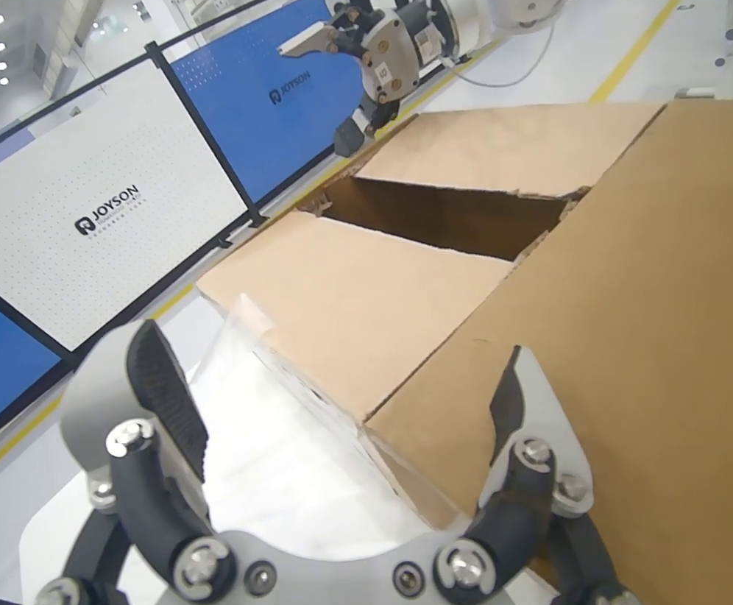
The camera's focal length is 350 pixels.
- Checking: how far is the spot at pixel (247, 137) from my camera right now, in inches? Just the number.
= 95.7
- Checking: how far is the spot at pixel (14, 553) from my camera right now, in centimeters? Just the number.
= 111.7
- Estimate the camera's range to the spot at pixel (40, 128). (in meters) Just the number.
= 1.630
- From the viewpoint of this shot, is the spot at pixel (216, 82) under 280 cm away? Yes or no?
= Yes.
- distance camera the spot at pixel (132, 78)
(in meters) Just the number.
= 1.874
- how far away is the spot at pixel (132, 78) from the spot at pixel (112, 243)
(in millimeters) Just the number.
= 921
